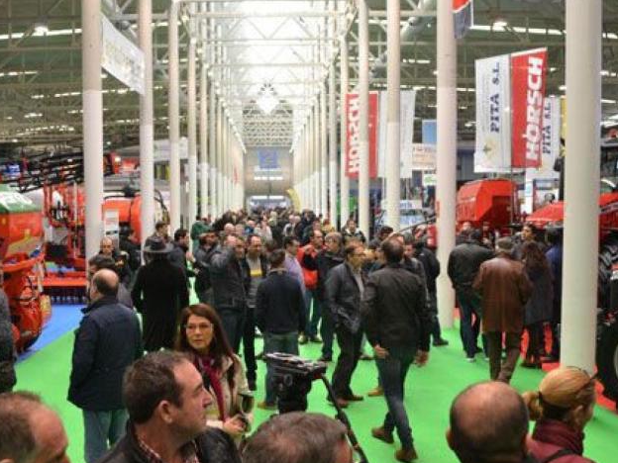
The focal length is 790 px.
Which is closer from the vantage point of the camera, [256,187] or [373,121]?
[373,121]

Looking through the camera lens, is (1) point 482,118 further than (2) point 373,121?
No

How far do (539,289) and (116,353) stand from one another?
19.7 ft

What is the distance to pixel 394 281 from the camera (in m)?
6.38

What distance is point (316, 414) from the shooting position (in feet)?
7.13

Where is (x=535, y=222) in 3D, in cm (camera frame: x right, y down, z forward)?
(369, -15, 1316)

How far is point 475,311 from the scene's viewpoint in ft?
32.8

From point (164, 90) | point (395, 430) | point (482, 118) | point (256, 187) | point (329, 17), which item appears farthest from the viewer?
point (256, 187)

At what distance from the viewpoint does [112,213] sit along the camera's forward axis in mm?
13225

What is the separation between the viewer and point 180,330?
416 cm

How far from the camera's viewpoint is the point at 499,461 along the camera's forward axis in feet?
7.40

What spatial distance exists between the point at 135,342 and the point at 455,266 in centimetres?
587

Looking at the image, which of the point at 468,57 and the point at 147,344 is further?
the point at 468,57

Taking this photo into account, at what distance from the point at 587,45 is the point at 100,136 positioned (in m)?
7.86

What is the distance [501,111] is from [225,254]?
273 inches

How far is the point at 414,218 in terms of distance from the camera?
26.9 metres

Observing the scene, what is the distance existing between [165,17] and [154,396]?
19.6 metres

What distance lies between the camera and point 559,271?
32.5 ft

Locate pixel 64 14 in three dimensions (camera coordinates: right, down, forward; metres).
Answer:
(-7.61, -6.78, 24.16)

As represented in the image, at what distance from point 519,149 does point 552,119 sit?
4.57 m

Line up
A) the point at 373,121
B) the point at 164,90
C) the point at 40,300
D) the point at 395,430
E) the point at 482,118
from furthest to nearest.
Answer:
the point at 164,90
the point at 373,121
the point at 482,118
the point at 40,300
the point at 395,430

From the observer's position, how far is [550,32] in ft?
90.4

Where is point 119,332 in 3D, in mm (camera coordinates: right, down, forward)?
(-1193, 639, 4885)
